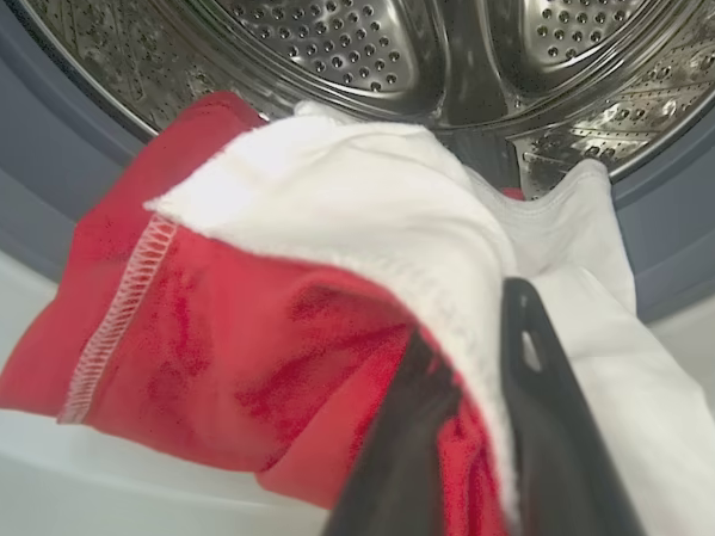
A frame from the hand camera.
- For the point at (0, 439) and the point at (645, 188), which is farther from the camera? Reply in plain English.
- The point at (0, 439) sits farther back.
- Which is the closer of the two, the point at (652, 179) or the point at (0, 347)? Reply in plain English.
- Pretty sure it's the point at (652, 179).
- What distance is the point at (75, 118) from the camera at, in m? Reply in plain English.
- The depth is 0.236 metres.
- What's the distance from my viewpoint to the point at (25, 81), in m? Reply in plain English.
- About 0.222 metres.
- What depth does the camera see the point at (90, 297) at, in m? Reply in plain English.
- 0.157 metres or so.
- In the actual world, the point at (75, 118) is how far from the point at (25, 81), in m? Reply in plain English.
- Roughly 0.020 metres in a straight line.
